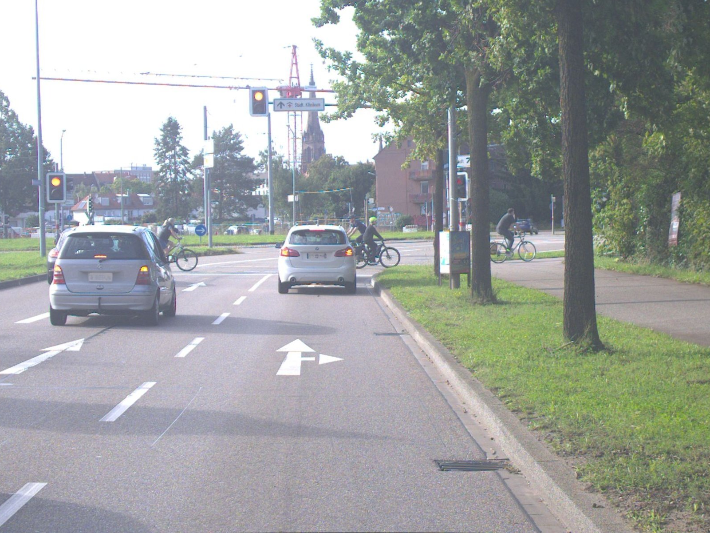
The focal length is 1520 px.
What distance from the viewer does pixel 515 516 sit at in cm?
840

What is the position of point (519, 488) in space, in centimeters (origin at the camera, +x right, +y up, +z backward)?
(100, -134, -924)

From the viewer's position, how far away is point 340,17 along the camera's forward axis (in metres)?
27.5

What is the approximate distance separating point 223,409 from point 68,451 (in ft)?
8.86

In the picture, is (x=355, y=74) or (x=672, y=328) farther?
(x=355, y=74)

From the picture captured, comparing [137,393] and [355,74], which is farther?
[355,74]

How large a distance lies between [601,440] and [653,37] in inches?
388

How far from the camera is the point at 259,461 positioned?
10241 mm

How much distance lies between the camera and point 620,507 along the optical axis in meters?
7.73

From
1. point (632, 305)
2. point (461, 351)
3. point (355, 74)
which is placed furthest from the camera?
point (355, 74)

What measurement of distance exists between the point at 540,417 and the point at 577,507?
11.3 ft

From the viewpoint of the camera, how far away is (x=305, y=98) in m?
51.8

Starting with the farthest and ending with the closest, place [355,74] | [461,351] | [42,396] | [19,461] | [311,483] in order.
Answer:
[355,74], [461,351], [42,396], [19,461], [311,483]

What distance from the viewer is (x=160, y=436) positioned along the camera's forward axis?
11.5 meters

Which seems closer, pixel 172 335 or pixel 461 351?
pixel 461 351

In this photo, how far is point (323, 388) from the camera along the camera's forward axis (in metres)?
14.8

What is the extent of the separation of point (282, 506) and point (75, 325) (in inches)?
599

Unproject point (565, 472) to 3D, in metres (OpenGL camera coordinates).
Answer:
(1.24, -1.21, -8.96)

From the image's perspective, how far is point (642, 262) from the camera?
38.7 m

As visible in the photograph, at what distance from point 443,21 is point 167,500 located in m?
16.4

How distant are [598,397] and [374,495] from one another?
415cm

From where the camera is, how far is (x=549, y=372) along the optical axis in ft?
47.7

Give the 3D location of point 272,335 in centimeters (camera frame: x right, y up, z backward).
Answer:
(-120, -99, -2209)
